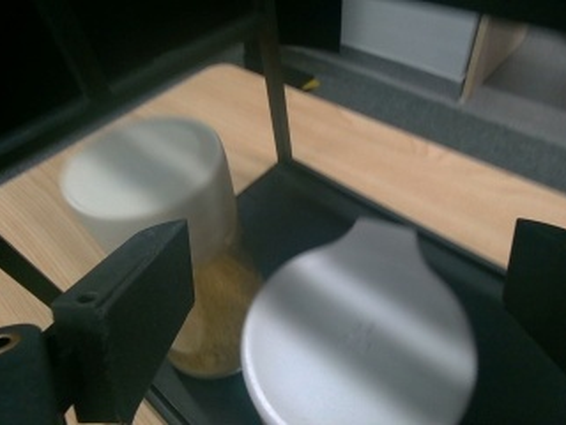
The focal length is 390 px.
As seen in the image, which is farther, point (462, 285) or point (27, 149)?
point (462, 285)

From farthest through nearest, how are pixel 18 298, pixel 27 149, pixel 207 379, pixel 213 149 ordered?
pixel 18 298 > pixel 207 379 > pixel 27 149 > pixel 213 149

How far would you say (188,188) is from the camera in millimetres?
133

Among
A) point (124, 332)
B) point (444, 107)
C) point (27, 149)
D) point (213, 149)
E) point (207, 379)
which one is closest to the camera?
point (124, 332)

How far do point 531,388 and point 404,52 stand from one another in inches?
62.73

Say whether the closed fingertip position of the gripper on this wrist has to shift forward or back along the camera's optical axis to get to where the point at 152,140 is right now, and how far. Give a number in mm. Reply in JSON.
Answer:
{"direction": "forward", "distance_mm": 32}

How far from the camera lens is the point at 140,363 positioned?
2.92 inches

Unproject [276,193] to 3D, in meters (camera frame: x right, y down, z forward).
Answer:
(-0.005, -0.016, 0.337)

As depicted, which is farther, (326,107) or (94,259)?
(326,107)

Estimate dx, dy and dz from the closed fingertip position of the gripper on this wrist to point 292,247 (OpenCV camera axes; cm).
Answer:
(-1.1, 1.8, 18.5)

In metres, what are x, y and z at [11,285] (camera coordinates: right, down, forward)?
(-0.216, 0.059, 0.324)

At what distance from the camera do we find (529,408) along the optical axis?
7.82 inches

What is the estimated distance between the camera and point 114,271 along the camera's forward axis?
0.07 metres

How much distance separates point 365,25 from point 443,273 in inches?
62.96

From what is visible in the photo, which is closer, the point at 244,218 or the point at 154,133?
the point at 154,133

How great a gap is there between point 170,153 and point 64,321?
85 mm

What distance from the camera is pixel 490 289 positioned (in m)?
0.25

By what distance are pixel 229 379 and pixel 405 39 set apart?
5.236ft

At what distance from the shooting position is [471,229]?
297 millimetres

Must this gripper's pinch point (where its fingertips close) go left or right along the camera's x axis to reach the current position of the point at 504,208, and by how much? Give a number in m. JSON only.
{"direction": "right", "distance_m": 0.168}

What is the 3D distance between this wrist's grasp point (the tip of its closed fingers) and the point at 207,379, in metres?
0.17

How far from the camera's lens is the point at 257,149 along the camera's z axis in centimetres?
40.0

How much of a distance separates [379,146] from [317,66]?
5.168 ft

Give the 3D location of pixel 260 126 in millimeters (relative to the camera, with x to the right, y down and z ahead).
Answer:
(-23, -95, 428)

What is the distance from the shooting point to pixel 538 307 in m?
0.08

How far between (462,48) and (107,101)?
4.972 feet

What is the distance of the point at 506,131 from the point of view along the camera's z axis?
136.4 cm
